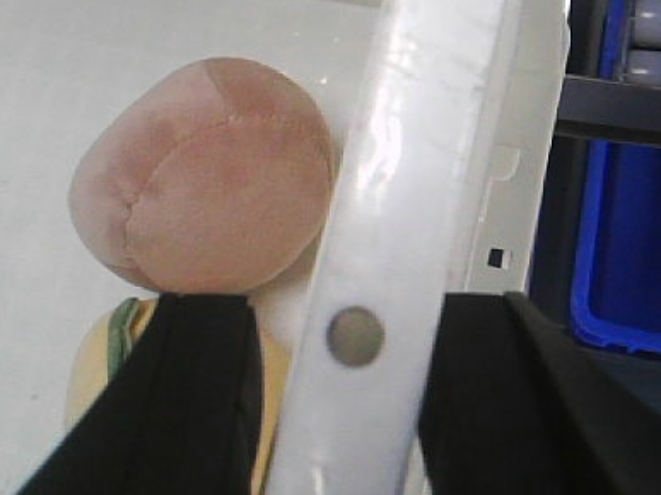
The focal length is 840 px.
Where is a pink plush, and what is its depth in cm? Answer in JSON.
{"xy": [212, 192], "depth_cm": 27.8}
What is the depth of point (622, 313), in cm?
88.1
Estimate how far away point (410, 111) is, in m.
0.10
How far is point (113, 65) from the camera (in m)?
0.38
